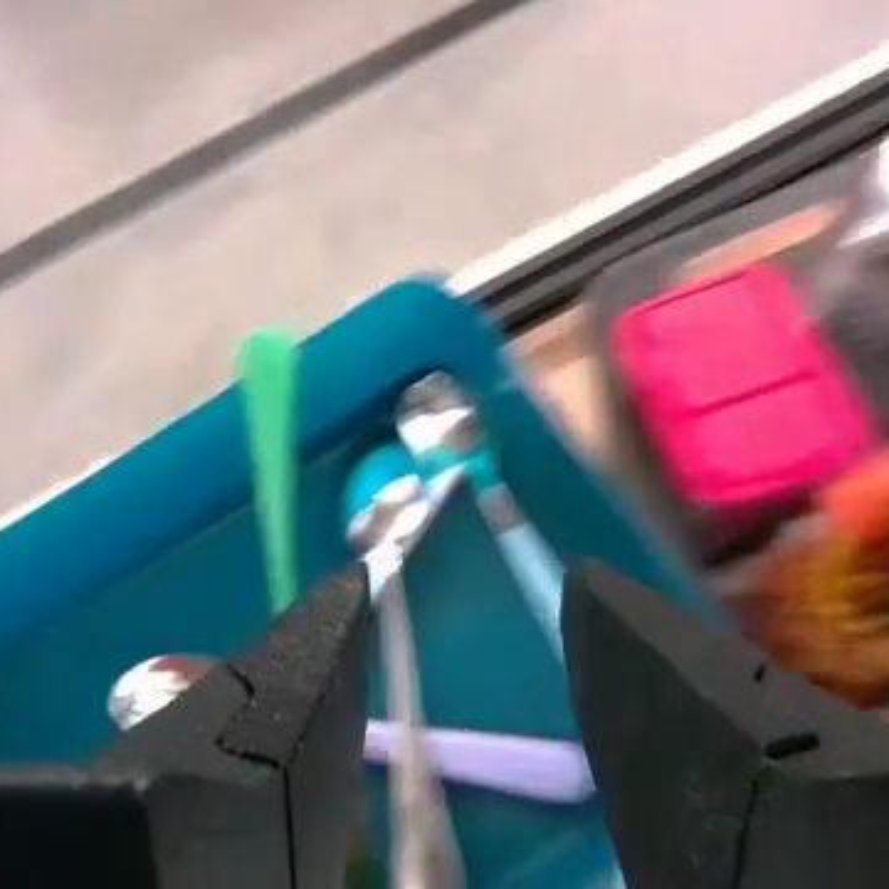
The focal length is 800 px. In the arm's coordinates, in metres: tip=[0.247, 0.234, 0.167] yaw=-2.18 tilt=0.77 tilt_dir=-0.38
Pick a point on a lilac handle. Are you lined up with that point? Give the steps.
Lilac handle: at (524, 766)
Going straight down, the gripper lands at: (540, 710)
Offset right in the image ≈ -0.005 m
Offset up in the image ≈ -0.018 m
Image right, in the arm's axes = (cos(yaw), sin(yaw)) = (cos(-2.18), sin(-2.18)) = (-0.572, -0.820)
Image up, in the arm's axes = (-sin(yaw), cos(yaw)) = (0.820, -0.572)
Move = offset right * image right + offset up * image up = -0.005 * (-0.572, -0.820) + (-0.018) * (0.820, -0.572) = (-0.012, 0.014) m
New position = tip + move = (0.247, 0.234) + (-0.012, 0.014) = (0.235, 0.248) m
Length of the move = sqrt((-0.012)^2 + 0.014^2) = 0.018 m
Lined up (within 0.02 m)? 0.018 < 0.02, so yes
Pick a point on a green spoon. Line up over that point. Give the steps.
Green spoon: at (267, 359)
Going straight down, the gripper lands at: (540, 710)
Offset right in the image ≈ -0.077 m
Offset up in the image ≈ 0.107 m
Image right, in the arm's axes = (cos(yaw), sin(yaw)) = (cos(-2.18), sin(-2.18)) = (-0.572, -0.820)
Image up, in the arm's axes = (-sin(yaw), cos(yaw)) = (0.820, -0.572)
Move = offset right * image right + offset up * image up = -0.077 * (-0.572, -0.820) + 0.107 * (0.820, -0.572) = (0.132, 0.002) m
New position = tip + move = (0.247, 0.234) + (0.132, 0.002) = (0.379, 0.236) m
Length of the move = sqrt(0.132^2 + 0.002^2) = 0.132 m
Already lined up (within 0.02 m)? 0.132 >= 0.02, so no
